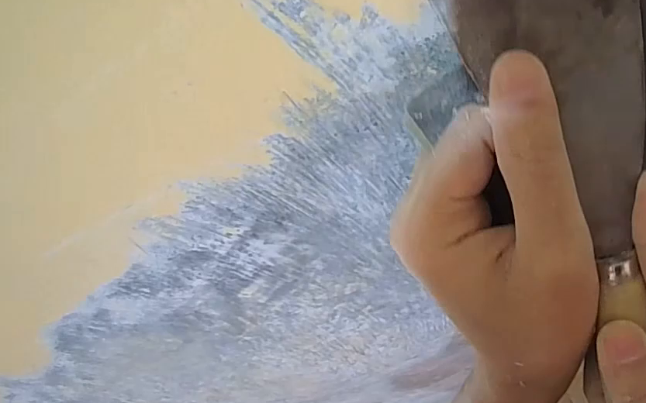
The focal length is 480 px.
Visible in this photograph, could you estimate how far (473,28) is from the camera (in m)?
0.143

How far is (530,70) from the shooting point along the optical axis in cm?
13.4

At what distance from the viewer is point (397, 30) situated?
0.543ft

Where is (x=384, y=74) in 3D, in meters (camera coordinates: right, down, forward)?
(0.022, -0.049, 0.181)

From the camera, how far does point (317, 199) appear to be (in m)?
0.239

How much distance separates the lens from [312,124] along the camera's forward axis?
19.5cm

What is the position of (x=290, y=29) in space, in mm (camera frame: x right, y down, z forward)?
(-14, -57, 155)

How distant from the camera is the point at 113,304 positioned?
274 mm

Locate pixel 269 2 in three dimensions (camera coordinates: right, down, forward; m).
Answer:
(-0.021, -0.063, 0.146)

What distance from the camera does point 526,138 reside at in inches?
5.20

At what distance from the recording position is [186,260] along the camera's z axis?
0.845 ft

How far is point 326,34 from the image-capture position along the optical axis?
0.160m
